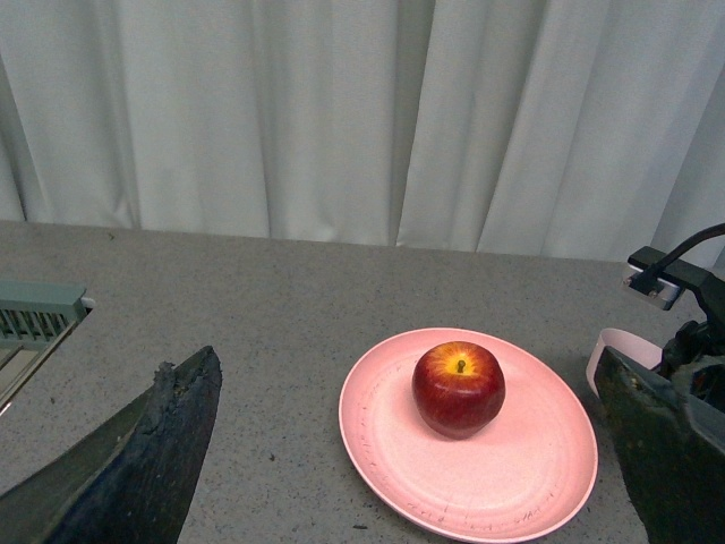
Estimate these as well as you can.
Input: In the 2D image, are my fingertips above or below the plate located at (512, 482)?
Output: above
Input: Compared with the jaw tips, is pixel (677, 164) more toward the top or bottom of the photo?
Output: top
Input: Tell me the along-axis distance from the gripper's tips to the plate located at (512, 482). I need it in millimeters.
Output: 160 mm
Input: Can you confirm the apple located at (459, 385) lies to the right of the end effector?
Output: yes
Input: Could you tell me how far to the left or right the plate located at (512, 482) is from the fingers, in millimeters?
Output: right 116 mm
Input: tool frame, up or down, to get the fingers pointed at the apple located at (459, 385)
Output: down
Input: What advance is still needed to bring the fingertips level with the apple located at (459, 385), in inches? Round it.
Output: 8 in
